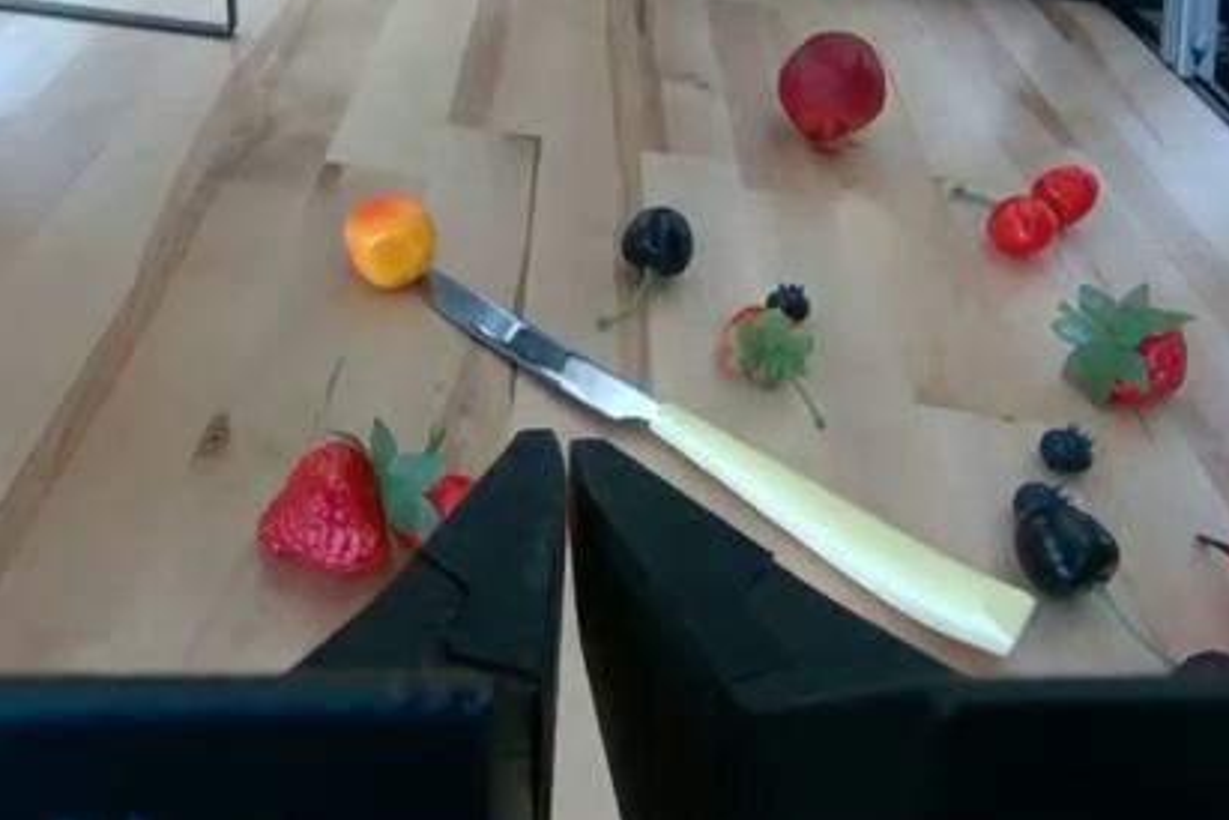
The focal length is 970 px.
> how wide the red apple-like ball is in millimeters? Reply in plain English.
The red apple-like ball measures 47 mm across.
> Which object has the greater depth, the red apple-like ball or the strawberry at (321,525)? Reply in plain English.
Looking at the red apple-like ball and the strawberry at (321,525), the one further back is the red apple-like ball.
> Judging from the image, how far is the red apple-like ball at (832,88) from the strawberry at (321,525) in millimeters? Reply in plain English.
The red apple-like ball at (832,88) and the strawberry at (321,525) are 312 mm apart.
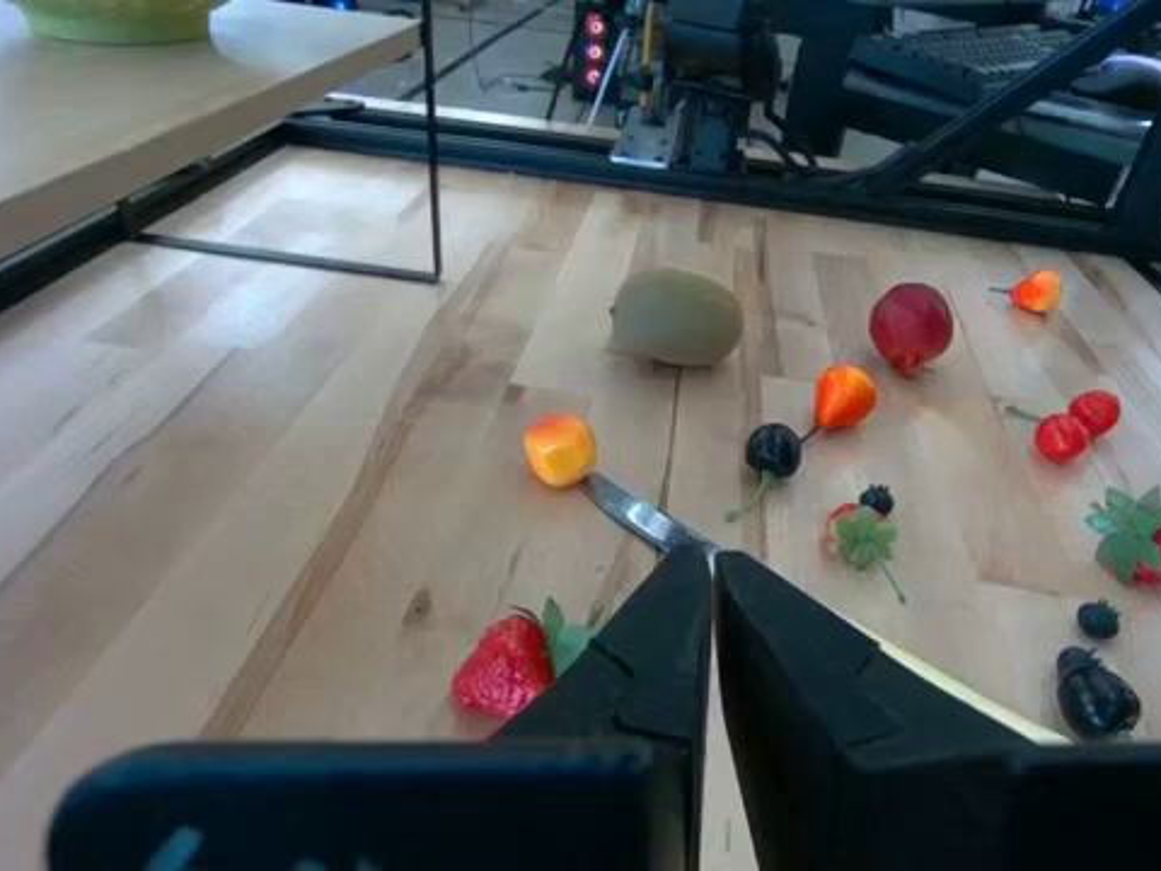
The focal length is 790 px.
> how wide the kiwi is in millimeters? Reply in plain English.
The kiwi measures 70 mm across.
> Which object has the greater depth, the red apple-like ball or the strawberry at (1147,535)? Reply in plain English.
Looking at the red apple-like ball and the strawberry at (1147,535), the one further back is the red apple-like ball.
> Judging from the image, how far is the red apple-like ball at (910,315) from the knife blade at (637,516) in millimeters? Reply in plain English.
The red apple-like ball at (910,315) and the knife blade at (637,516) are 216 mm apart.
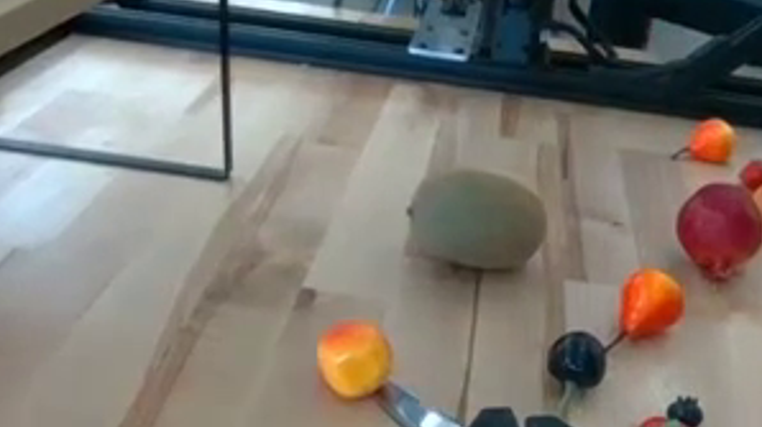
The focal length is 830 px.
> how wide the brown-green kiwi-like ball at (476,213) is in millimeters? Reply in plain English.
The brown-green kiwi-like ball at (476,213) measures 69 mm across.
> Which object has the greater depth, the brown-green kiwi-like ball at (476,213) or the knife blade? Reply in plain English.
Looking at the brown-green kiwi-like ball at (476,213) and the knife blade, the one further back is the brown-green kiwi-like ball.
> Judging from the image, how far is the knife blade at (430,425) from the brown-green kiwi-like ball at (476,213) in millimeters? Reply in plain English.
The knife blade at (430,425) and the brown-green kiwi-like ball at (476,213) are 132 mm apart.
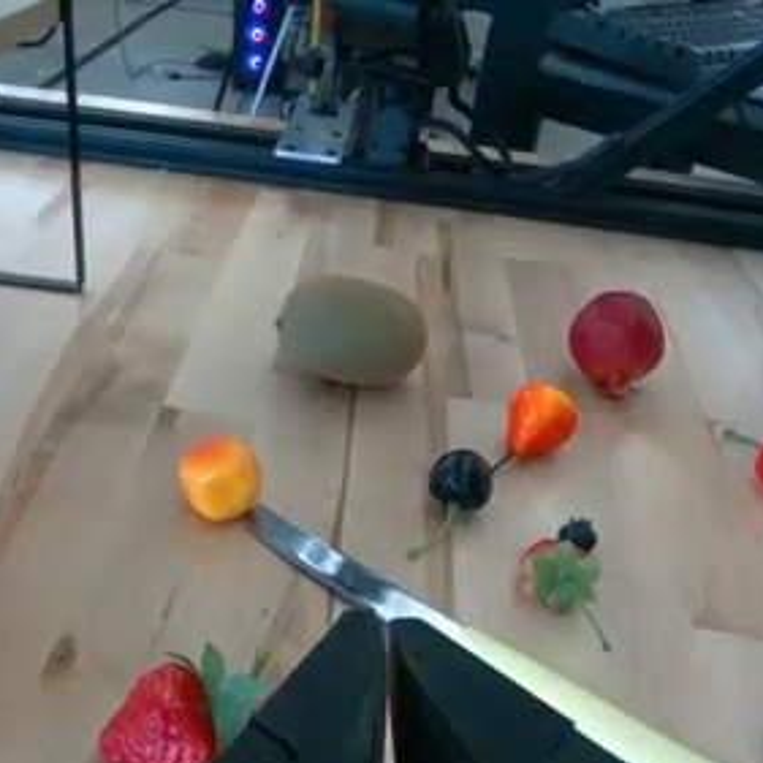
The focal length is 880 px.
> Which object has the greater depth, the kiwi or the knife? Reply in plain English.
Looking at the kiwi and the knife, the one further back is the kiwi.
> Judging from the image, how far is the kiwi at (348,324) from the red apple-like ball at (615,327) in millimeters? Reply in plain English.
The kiwi at (348,324) and the red apple-like ball at (615,327) are 137 mm apart.
